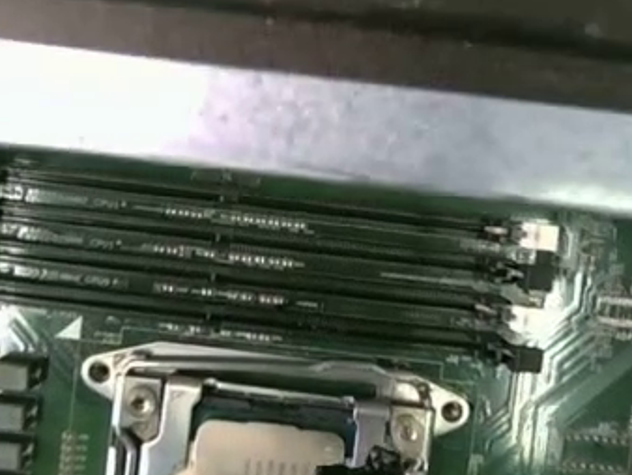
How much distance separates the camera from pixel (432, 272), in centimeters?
Maybe 19.8 cm.
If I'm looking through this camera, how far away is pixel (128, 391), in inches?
Depth: 7.6 in.
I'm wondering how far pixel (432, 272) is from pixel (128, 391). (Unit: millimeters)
approx 86 mm
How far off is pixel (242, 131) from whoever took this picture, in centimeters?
It's 4.6 cm away.
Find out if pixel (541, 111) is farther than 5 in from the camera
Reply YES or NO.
NO
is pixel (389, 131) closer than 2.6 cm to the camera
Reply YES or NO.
NO
